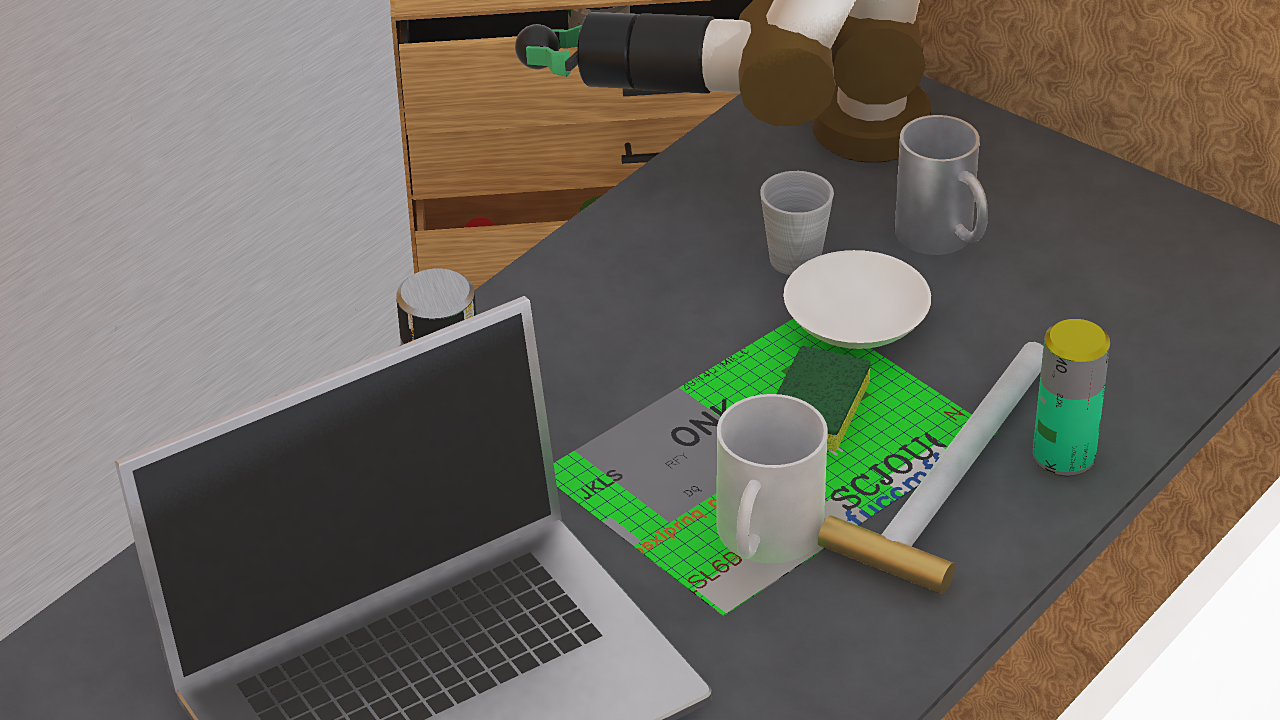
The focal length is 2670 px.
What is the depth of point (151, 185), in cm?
412.8
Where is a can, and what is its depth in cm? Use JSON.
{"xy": [1070, 397], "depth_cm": 217.9}
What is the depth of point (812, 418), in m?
2.15
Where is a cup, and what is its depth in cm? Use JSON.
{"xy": [795, 217], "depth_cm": 239.7}
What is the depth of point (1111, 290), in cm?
242.8
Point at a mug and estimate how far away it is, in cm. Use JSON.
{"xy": [939, 186], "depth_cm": 242.1}
